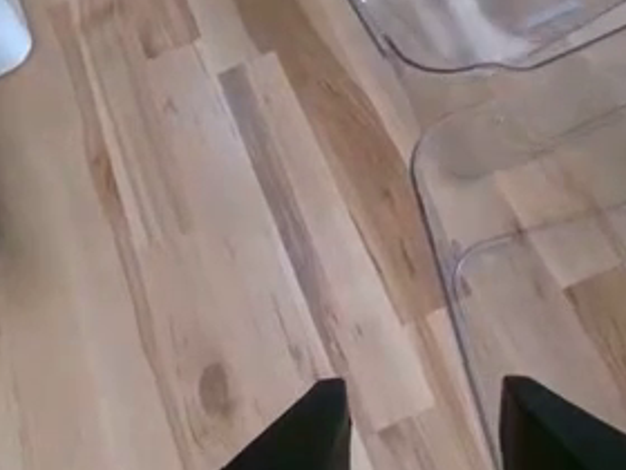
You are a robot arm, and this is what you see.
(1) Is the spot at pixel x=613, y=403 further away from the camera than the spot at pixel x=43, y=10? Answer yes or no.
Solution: No.
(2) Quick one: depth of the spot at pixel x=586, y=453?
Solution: 7.4cm.
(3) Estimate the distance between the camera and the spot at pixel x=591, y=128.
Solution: 43.8cm.
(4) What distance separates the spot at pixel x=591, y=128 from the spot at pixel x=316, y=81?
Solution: 18.5cm.
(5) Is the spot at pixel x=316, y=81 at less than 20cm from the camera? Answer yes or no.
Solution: No.
